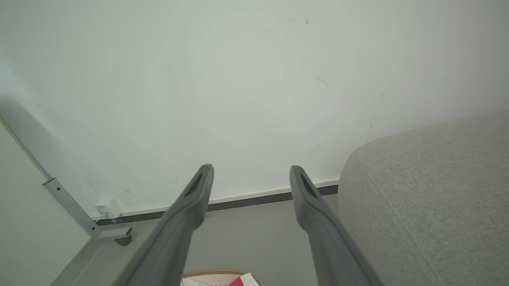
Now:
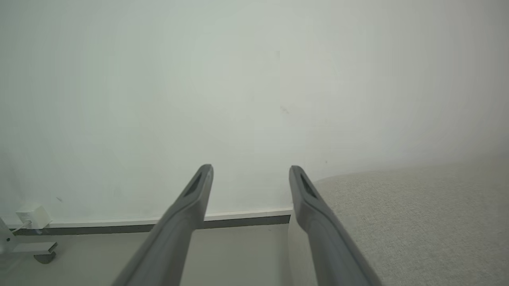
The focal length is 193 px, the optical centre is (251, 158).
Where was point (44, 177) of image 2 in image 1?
[112, 174]
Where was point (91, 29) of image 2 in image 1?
[131, 34]
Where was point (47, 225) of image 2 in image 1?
[121, 214]
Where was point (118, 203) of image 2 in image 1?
[175, 189]
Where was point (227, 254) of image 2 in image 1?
[277, 225]
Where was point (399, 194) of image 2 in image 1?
[455, 144]
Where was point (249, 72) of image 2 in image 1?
[280, 46]
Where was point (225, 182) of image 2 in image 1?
[267, 160]
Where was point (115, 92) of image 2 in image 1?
[160, 89]
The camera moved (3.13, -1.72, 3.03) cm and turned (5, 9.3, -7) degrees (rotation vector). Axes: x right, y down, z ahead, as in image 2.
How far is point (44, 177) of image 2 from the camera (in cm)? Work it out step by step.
Same point in image 1: (112, 174)
Lens distortion: too large to triangulate
Depth: about 70.3 cm
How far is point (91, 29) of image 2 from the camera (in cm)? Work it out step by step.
Same point in image 1: (131, 34)
Lens distortion: too large to triangulate
Depth: about 50.0 cm
